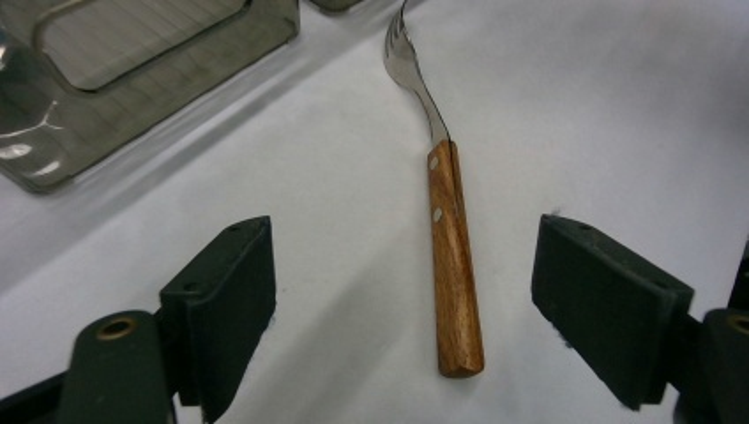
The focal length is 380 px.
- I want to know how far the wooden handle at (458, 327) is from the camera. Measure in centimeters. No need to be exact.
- 13 centimeters
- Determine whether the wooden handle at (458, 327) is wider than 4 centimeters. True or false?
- false
